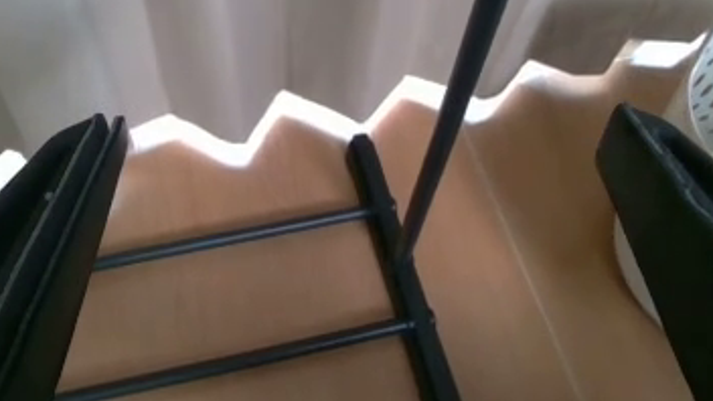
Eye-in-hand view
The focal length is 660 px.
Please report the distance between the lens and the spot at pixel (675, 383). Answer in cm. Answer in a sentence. From the lens, the spot at pixel (675, 383) is about 85.8 cm away.
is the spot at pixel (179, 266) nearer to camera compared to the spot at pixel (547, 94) yes
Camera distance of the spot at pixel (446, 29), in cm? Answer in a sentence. From the viewpoint of this photo, the spot at pixel (446, 29) is 93.1 cm away.
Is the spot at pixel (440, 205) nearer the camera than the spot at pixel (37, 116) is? no
